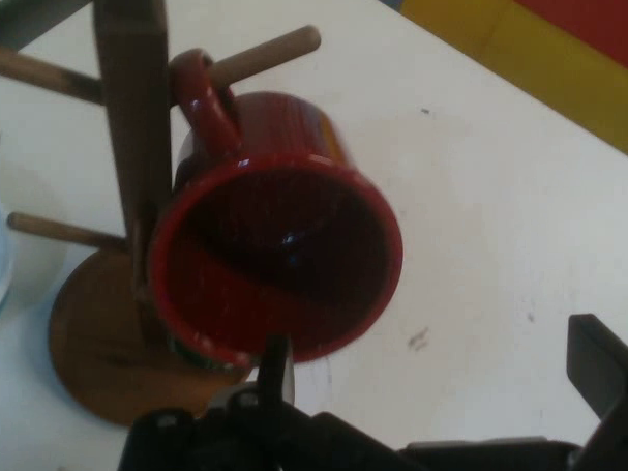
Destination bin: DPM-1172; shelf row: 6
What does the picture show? A red mug hangs by its handle from a wooden mug tree on a white surface, with black gripper parts in the foreground.
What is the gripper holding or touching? Nothing clearly held; one finger overlaps the mug's rim
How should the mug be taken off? Grip it securely and slide its handle along the peg toward the free end without tipping the stand.
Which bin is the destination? DPM-1172
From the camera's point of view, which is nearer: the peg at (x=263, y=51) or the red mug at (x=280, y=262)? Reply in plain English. The peg is nearer.
